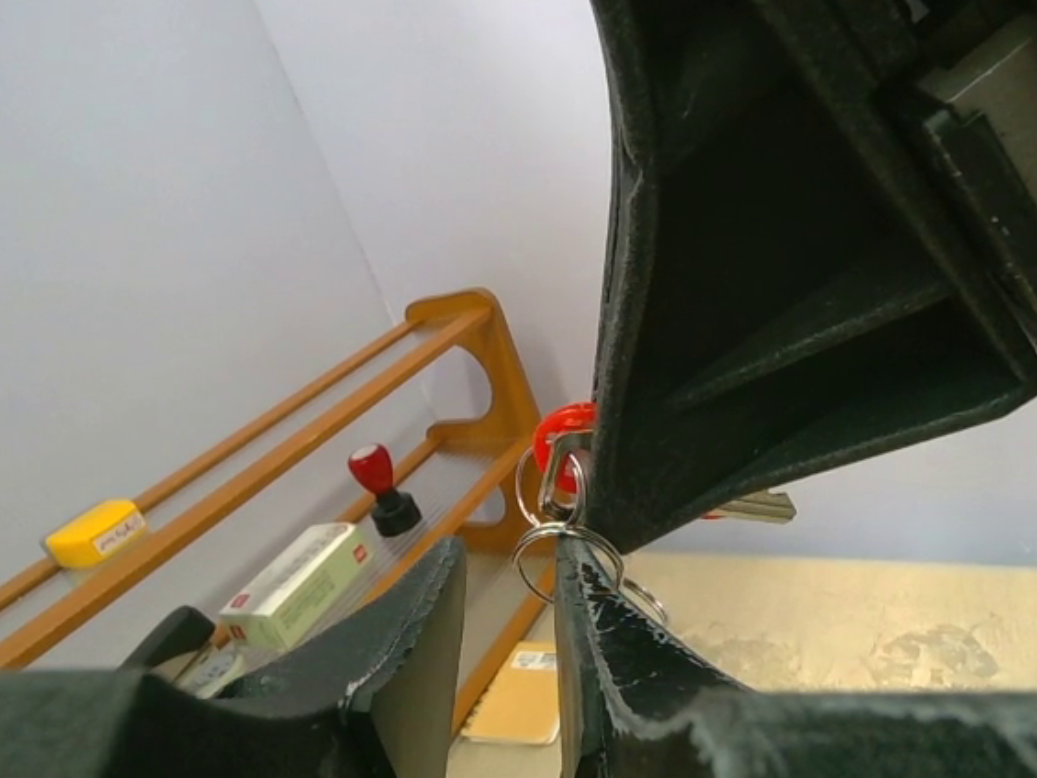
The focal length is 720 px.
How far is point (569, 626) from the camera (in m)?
0.097
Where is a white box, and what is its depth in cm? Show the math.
Position in the image: (296, 588)
Edges: (243, 643), (357, 529)
Size in pixels = √((357 - 243)² + (643 - 529)²) = 161 px
True size ≈ 11.9 cm
Distance from the camera = focal length · true size / size in pixels = 720 · 11.9 / 161 = 53.2 cm
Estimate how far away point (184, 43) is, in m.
0.627
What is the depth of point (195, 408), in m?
0.619
